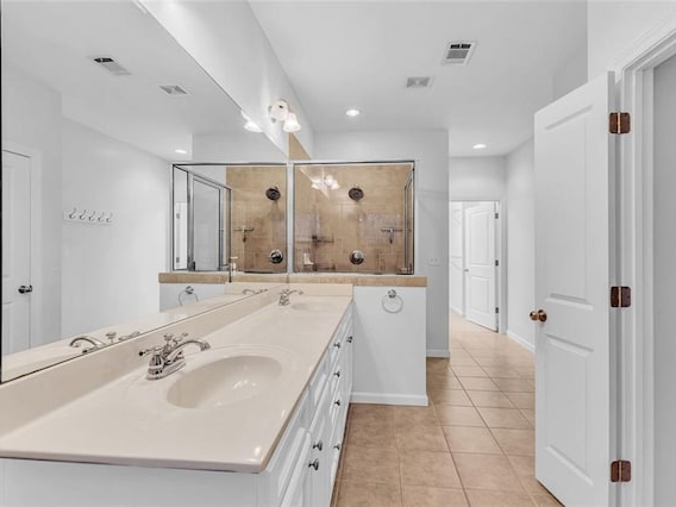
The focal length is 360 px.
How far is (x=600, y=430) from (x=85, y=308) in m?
2.01

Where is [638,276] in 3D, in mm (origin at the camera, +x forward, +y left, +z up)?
(1447, -1243, -96)

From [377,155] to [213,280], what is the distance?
3.07 metres

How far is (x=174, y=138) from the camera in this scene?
4.88 ft

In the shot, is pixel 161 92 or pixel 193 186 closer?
pixel 161 92

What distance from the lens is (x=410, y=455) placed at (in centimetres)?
217

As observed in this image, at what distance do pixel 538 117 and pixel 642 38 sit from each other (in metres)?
0.54

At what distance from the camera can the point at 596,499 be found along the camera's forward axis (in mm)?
1525

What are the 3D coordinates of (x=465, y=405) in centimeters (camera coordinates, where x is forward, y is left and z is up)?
(289, -104, -124)

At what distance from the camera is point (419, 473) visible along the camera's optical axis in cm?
200

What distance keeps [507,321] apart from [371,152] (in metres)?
3.17

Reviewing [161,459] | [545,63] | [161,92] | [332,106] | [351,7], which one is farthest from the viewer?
[332,106]

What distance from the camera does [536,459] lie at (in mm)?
1930

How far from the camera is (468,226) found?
633 cm

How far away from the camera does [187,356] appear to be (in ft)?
4.24

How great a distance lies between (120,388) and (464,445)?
2.09 meters

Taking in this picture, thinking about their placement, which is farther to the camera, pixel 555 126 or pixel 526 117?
pixel 526 117

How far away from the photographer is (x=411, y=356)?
289 centimetres

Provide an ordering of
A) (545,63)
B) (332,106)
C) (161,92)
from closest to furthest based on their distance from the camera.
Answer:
(161,92) → (545,63) → (332,106)

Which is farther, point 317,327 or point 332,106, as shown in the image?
point 332,106

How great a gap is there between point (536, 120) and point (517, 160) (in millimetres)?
3316

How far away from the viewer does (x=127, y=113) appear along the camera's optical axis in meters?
1.19

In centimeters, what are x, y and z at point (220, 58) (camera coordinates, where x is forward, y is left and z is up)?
(181, 58, 97)
